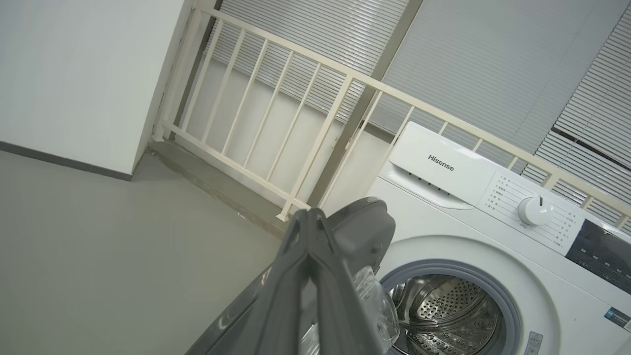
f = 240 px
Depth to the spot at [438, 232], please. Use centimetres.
47.4

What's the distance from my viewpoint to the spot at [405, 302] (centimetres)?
81.0

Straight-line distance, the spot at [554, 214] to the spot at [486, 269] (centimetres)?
15.9

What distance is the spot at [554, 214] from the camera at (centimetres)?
42.2

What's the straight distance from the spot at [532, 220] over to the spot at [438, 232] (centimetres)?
16.1

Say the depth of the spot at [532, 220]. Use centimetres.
41.8

